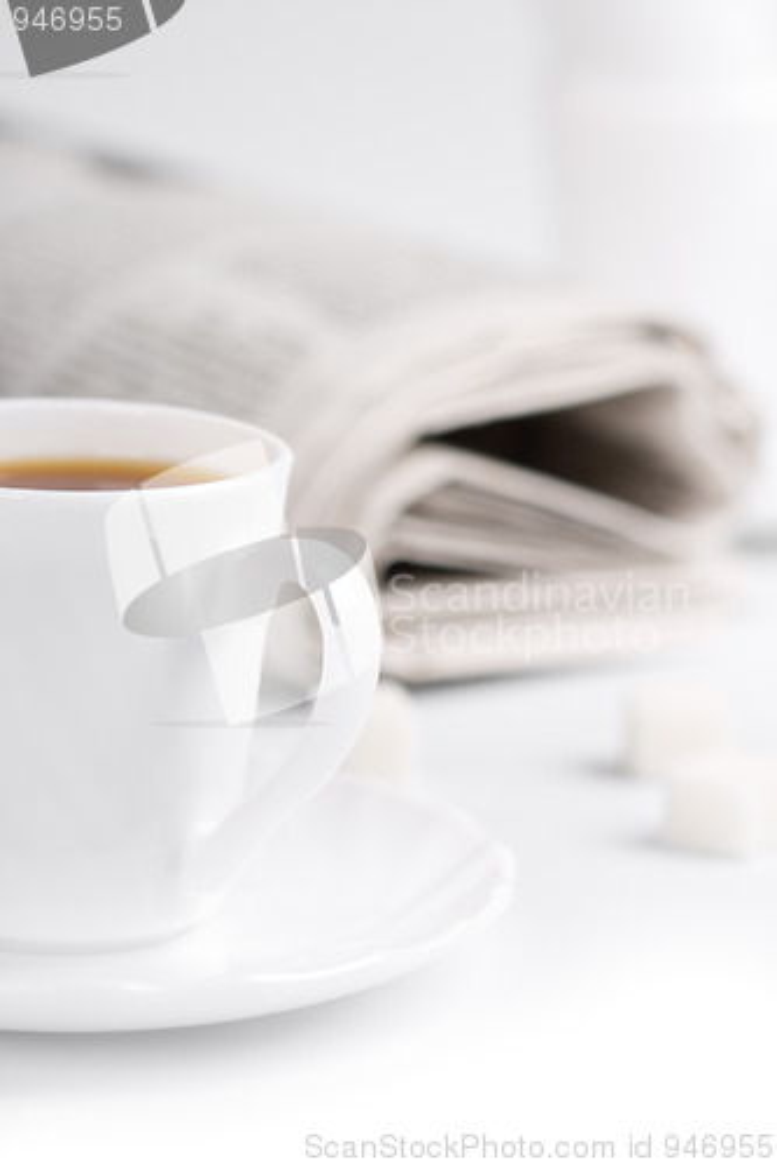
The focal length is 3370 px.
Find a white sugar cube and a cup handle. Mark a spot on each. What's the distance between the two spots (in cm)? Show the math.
White sugar cube: at (673, 727), depth: about 56.4 cm
Cup handle: at (332, 701), depth: about 44.5 cm
Difference in the image plane: about 5.6 cm
Depth difference = 56.4 - 44.5 = 11.9 cm
Distance = sqrt(difference in the image plane^2 + depth difference^2) = sqrt(5.6^2 + 11.9^2) = 13.2 cm
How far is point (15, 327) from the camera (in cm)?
61.9
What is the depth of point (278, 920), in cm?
46.7
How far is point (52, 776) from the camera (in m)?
0.449
